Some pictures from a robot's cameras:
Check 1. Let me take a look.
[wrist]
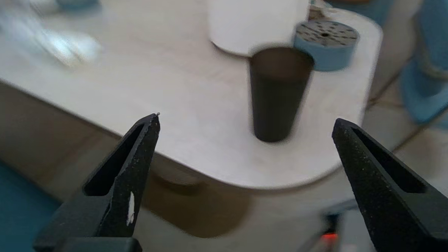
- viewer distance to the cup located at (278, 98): 12 in
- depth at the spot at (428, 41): 32 in
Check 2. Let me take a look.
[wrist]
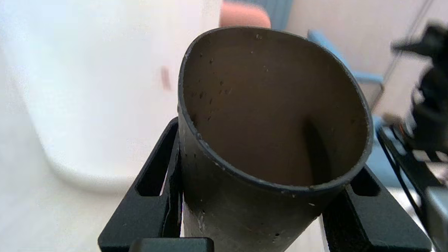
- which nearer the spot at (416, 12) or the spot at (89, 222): The spot at (89, 222)
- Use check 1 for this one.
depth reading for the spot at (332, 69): 19 in
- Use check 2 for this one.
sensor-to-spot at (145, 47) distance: 8 in
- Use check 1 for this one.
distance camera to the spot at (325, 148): 14 in
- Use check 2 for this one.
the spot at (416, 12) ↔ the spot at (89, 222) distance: 56 in
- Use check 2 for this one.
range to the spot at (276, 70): 5 in
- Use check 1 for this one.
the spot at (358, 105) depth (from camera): 16 in
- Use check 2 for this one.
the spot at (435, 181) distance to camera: 17 in
